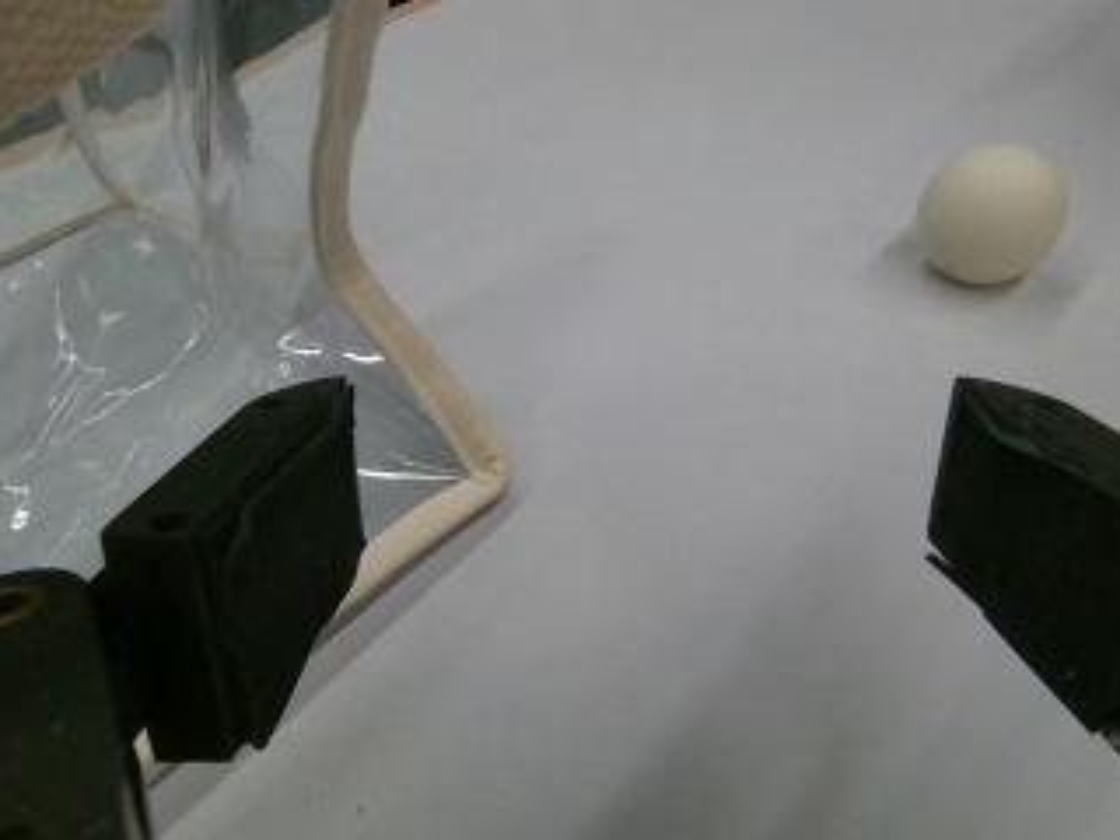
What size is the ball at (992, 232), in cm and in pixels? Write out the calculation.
True size ≈ 4.0 cm
Edge pixels: (992, 145), (992, 285)
Apparent size = 285 − 145 = 140 px
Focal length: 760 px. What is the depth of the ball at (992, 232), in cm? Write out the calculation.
Distance from the camera = focal length × true size ÷ apparent size = 760 × 4.0 ÷ 140 = 21.7 cm
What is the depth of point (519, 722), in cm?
14.8
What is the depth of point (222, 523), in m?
0.069
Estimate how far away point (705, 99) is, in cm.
34.6
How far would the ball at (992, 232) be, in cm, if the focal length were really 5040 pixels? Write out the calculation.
Distance from the camera = focal length × true size ÷ apparent size = 5040 × 4.0 ÷ 140 = 144.0 cm
